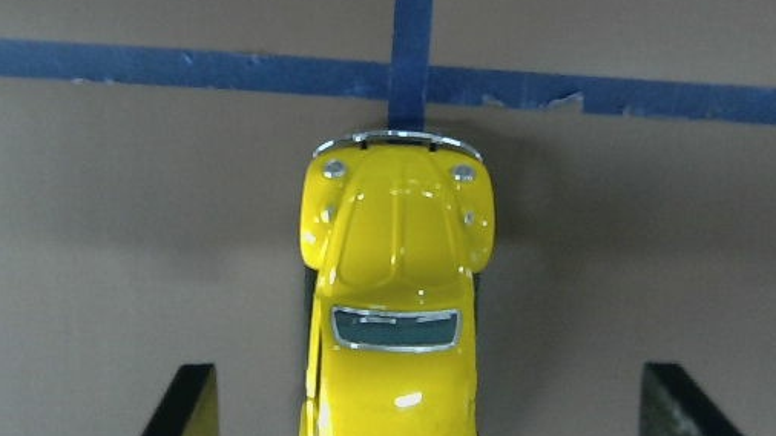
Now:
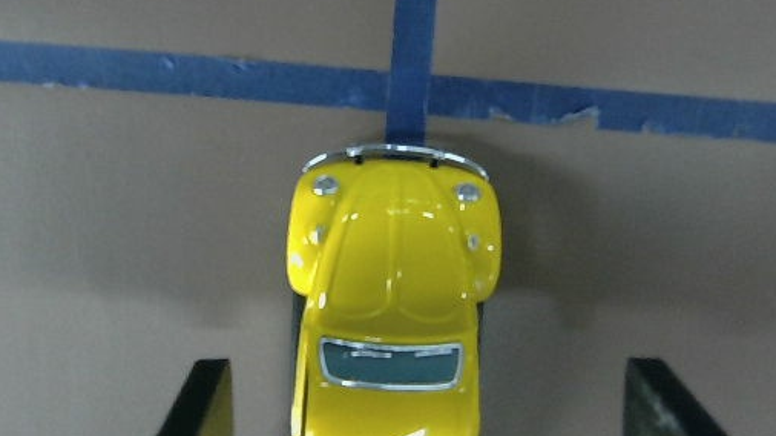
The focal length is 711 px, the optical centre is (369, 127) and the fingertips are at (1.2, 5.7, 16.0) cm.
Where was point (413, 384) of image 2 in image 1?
[416, 346]
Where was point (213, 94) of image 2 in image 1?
[229, 86]
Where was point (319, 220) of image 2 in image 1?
[329, 200]
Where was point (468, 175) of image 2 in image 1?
[464, 157]
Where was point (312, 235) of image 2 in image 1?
[323, 214]
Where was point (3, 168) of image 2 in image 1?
[37, 158]
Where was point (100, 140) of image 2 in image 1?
[125, 131]
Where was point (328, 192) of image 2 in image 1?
[337, 175]
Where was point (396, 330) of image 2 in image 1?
[400, 299]
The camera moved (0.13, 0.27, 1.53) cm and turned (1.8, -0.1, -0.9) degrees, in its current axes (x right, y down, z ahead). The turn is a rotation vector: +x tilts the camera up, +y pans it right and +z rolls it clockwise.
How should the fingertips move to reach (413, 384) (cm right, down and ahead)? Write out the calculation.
Match in image 1: (416, 346)
Lens distortion: small, but the point shifts too little to triangulate reliably
Depth ~ 14.3 cm
Right of the camera = (x - centre x) * depth / focal length = (413 - 369) * 14.3 / 711 = 0.9 cm
Down from the camera = (y - centre y) * depth / focal length = (384 - 127) * 14.3 / 711 = 5.2 cm
Offset = (right, down, depth) - fingertips = (0.9, 5.2, 14.3) - (1.2, 5.7, 16.0) = (-0.3, -0.5, -1.7) cm
Between the fingers? yes
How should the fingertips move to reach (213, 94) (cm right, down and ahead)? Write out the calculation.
Match in image 1: (229, 86)
Lens distortion: small
With the camera's turn undone = (229, 86) rotated by (-1.8, 0.1, 0.9) degrees = (231, 106)
Parallax in x = 231 - 213 = 18 px
Pixels from centre = 231 - 369 = -138 px
Depth = (focal length * move right - pixels from centre * move ahead) / parallax = (711 * 0.13 - (-138) * 1.53) / 18 = (92.43 - (-211.14)) / 18 = 303.57 / 18 = 16.9 cm
Right of the camera = (x - centre x) * depth / focal length = (213 - 369) * 16.9 / 711 = -3.7 cm
Down from the camera = (y - centre y) * depth / focal length = (94 - 127) * 16.9 / 711 = -0.8 cm
Offset = (right, down, depth) - fingertips = (-3.7, -0.8, 16.9) - (1.2, 5.7, 16.0) = (-4.9, -6.5, 0.9) cm
Between the fingers? no
